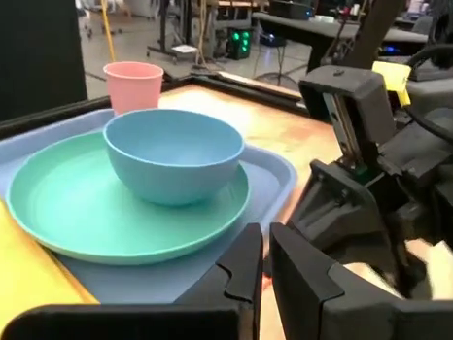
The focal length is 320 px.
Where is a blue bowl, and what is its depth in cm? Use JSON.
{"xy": [175, 149], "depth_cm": 40.2}
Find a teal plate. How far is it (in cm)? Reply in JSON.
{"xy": [73, 205], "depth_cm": 33.3}
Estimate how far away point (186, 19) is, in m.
4.863
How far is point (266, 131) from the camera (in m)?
0.610
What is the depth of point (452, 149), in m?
0.172
